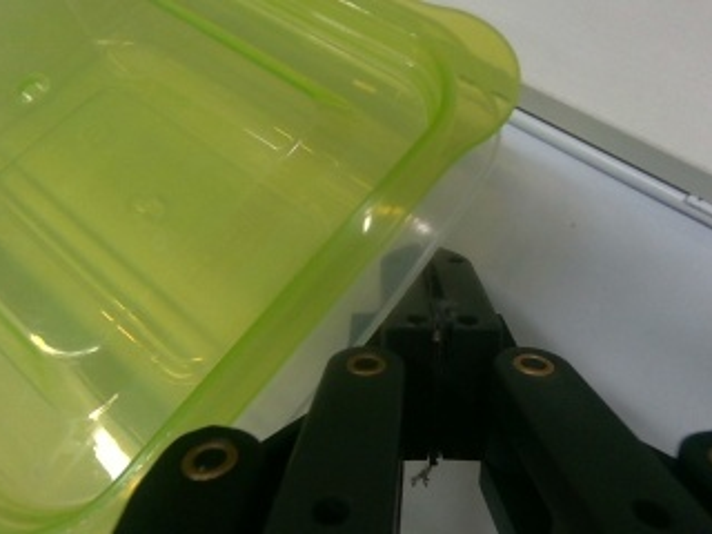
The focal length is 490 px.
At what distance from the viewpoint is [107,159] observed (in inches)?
5.23

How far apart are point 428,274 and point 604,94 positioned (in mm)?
72

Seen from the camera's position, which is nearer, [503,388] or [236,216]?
[503,388]

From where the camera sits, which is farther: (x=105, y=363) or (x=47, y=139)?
(x=47, y=139)

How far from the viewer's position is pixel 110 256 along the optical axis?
11.3 centimetres

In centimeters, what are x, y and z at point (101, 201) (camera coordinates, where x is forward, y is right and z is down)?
(12.4, -6.4, -1.7)

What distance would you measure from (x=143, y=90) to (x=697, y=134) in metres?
0.152

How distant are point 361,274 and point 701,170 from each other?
0.083 m

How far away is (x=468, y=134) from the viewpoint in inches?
4.27

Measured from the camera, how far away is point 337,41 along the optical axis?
133 mm

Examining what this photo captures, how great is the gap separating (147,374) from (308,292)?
0.118 ft

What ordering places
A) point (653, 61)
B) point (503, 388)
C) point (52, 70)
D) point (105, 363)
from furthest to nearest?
1. point (52, 70)
2. point (653, 61)
3. point (105, 363)
4. point (503, 388)

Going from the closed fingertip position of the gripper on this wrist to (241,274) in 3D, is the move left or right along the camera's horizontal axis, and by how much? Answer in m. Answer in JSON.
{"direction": "left", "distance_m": 0.037}

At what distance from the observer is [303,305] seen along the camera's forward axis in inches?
3.77

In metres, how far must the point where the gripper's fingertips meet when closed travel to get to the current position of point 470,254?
0.018

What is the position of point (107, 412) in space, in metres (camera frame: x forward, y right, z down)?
(0.096, -0.049, 0.029)

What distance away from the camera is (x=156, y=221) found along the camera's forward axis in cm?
11.7

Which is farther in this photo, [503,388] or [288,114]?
[288,114]

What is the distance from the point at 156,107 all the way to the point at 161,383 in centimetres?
8.5

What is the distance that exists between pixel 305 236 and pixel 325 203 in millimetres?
10

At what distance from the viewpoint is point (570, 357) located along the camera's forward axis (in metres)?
0.108

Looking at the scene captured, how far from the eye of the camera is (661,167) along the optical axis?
0.114 meters

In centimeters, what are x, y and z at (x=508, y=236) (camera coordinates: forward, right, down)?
(12.2, 3.9, -0.8)

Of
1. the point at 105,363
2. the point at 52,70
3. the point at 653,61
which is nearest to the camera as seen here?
the point at 105,363

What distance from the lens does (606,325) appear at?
11.0 cm

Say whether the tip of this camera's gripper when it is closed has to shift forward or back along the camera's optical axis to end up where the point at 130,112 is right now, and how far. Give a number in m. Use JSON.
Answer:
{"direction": "forward", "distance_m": 0.031}

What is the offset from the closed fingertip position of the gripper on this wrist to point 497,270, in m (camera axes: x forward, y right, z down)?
(0.007, 0.022, -0.006)
